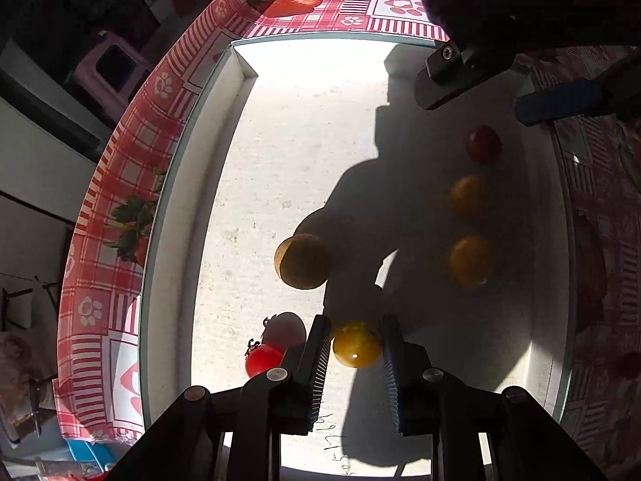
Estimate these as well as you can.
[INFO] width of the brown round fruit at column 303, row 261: 0.026 m
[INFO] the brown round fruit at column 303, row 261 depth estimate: 0.117 m
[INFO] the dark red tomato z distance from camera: 0.137 m
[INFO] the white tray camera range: 0.130 m
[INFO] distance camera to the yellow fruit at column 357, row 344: 0.114 m
